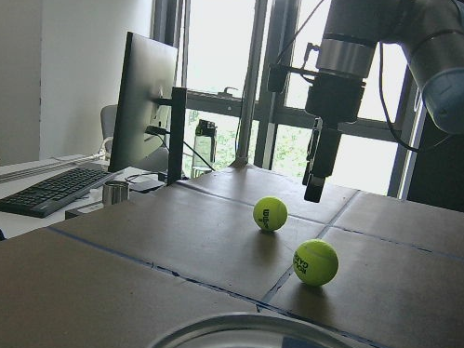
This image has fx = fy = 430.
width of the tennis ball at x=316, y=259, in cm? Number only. 7
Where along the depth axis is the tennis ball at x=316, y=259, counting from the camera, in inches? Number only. 25
